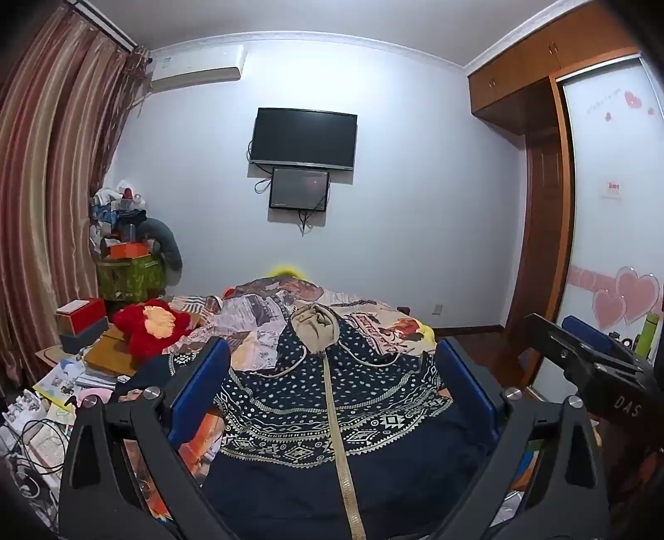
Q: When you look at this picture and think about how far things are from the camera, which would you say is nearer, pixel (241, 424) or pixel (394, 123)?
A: pixel (241, 424)
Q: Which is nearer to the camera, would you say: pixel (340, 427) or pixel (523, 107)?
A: pixel (340, 427)
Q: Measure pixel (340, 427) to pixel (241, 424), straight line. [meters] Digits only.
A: 0.21
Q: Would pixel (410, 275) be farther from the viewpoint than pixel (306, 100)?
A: yes
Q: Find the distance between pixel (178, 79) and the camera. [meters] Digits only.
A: 1.38
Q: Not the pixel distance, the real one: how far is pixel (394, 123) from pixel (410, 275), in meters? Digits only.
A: 1.22
